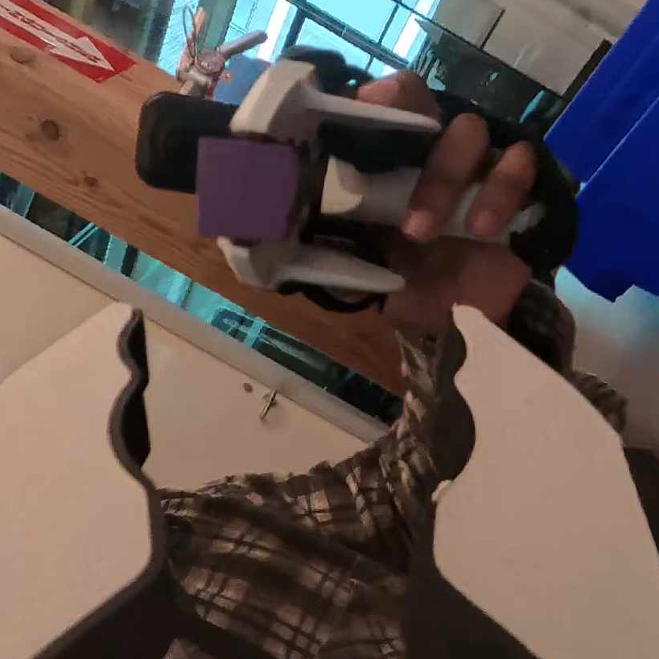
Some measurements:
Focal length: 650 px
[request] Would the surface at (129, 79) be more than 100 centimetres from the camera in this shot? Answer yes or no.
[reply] no
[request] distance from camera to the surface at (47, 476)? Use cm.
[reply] 8.1 centimetres
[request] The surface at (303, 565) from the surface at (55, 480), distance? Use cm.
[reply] 36.8 centimetres
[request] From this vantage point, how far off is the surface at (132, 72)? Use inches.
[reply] 34.2 inches
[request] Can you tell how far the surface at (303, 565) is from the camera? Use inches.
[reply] 16.6 inches
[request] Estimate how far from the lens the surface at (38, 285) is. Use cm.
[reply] 243.4 centimetres
